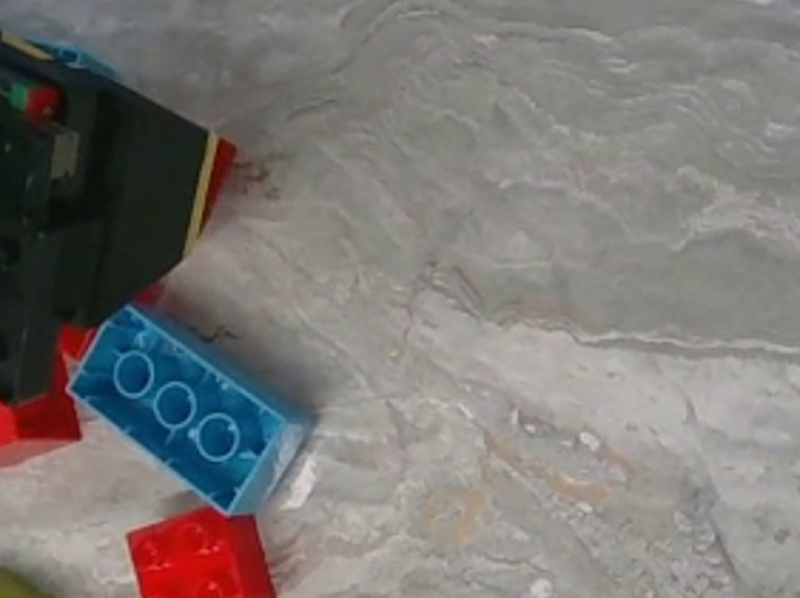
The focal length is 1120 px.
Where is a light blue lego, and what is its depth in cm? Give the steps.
Position in the image: (229, 431)
Edge pixels: (93, 345), (281, 474)
Size in the image = √((281 - 93)² + (474 - 345)²) = 228 px
True size ≈ 6.7 cm
Distance from the camera = focal length × true size / size in the image = 1120 × 6.7 / 228 = 32.9 cm
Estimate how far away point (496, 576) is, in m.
0.30
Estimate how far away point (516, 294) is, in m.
0.30
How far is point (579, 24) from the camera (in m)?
0.30
